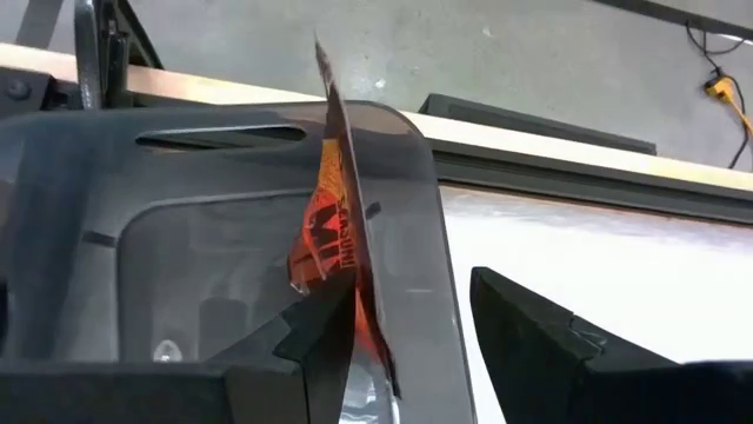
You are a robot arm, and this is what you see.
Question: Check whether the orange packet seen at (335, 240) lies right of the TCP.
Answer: no

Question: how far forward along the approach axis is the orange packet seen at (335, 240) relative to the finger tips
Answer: 2.2 cm

